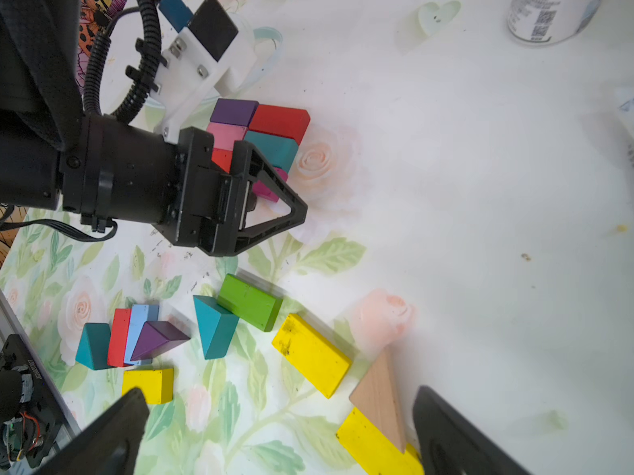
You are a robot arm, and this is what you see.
sideways and up-down TCP shift to the pink block at pixel 235,131 - 0.05 metres left, 0.06 metres up
lateral correction for the teal block at pixel 217,321 - left
the tan triangle at pixel 375,393 lateral offset relative to the gripper - 0.06 metres right
the tan triangle at pixel 375,393 observed depth - 0.17 metres
the teal block at pixel 217,321 along-axis distance ahead of gripper - 0.12 metres
the pink block at pixel 235,131 forward offset from fingertips along the gripper's axis - 0.26 metres
L/R of the yellow block at pixel 300,343 w.r.t. gripper - right
